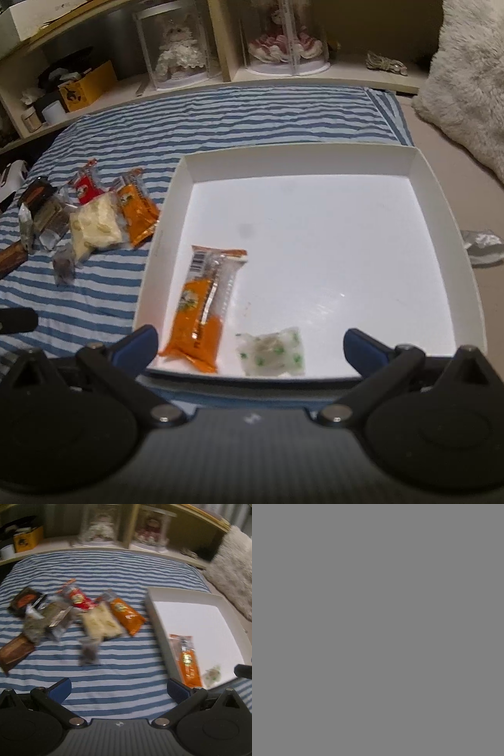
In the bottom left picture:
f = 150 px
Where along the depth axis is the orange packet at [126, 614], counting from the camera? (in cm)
31.7 cm
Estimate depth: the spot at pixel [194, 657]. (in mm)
281 mm
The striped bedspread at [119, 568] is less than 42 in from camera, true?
yes
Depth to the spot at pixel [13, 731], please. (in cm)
3.6 cm
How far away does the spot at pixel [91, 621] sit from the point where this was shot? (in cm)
27.2 cm
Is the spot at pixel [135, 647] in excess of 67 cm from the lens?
no
